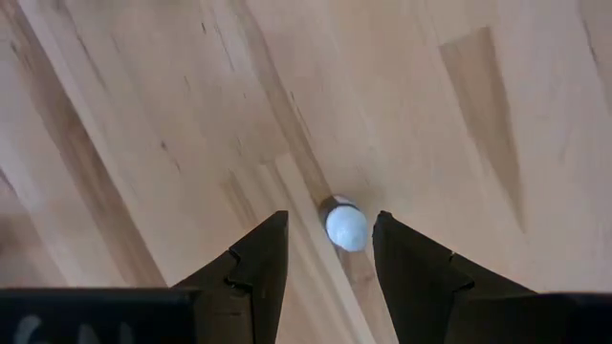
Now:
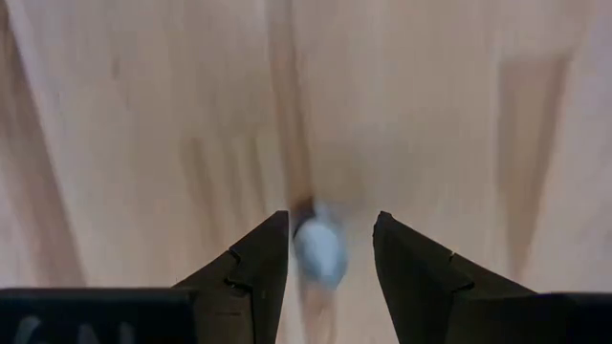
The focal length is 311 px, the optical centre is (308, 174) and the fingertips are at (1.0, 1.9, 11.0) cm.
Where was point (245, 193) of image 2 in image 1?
[276, 199]
